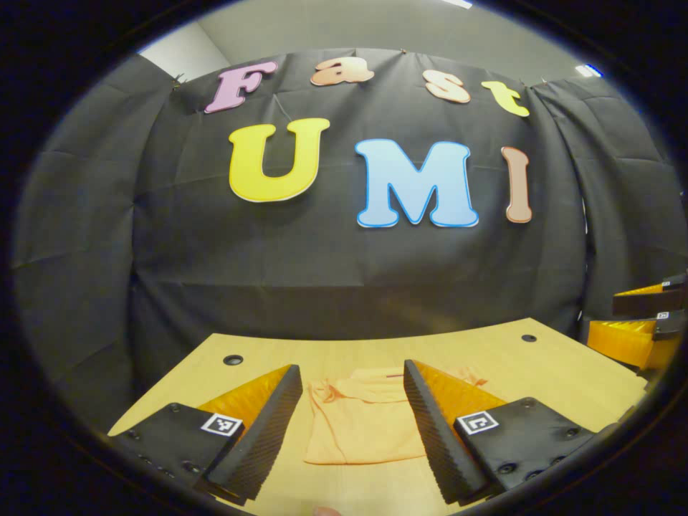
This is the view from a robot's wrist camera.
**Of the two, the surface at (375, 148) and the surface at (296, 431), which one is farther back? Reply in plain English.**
My answer is the surface at (375, 148).

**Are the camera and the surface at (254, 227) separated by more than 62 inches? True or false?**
False

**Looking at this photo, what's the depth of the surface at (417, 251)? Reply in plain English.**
Estimated at 25.5 inches.

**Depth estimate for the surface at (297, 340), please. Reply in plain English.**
It's roughly 25.9 inches from the lens.

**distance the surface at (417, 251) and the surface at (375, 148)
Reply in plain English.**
roughly 15.1 inches

